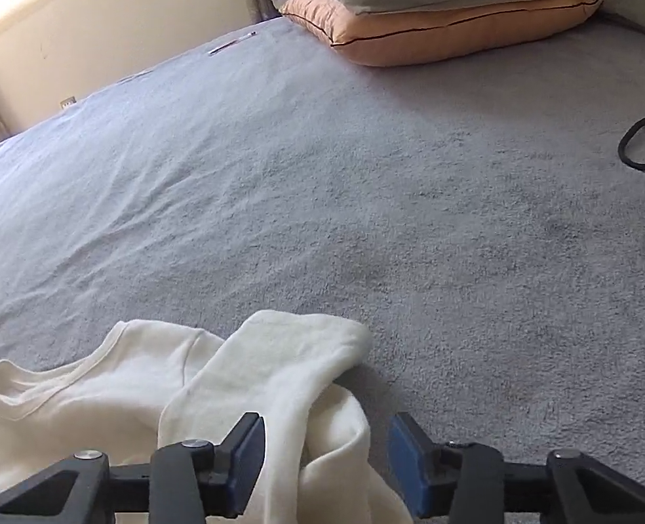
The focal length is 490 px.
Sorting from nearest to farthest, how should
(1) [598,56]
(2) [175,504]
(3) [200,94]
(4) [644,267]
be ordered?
(2) [175,504]
(4) [644,267]
(1) [598,56]
(3) [200,94]

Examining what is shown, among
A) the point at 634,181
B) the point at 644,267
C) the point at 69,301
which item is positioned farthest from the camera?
the point at 69,301

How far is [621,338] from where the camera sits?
223 mm

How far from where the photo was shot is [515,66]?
0.544 metres

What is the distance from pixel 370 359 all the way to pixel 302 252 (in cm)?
11.9

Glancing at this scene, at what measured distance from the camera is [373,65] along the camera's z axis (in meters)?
0.613

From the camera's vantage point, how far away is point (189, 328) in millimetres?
308

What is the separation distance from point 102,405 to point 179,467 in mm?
215

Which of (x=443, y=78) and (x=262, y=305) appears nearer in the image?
(x=262, y=305)

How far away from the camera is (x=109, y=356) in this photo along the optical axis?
0.302 metres

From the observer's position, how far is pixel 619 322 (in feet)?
0.757

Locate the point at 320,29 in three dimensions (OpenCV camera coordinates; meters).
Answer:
(-0.003, -0.379, 0.730)

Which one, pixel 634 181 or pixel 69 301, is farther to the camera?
pixel 69 301

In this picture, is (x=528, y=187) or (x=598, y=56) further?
(x=598, y=56)

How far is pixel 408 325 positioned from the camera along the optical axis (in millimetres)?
280

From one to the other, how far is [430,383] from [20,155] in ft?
4.004

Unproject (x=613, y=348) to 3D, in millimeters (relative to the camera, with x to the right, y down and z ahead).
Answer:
(152, 42, 220)

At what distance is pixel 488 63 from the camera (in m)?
0.570

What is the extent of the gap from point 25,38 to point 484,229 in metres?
2.537

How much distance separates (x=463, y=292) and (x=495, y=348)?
4.8 cm

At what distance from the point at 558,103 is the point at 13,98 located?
2.574m

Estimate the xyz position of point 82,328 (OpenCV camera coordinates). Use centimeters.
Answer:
(-20.4, 5.3, 37.6)

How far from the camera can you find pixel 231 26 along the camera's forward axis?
85.25 inches
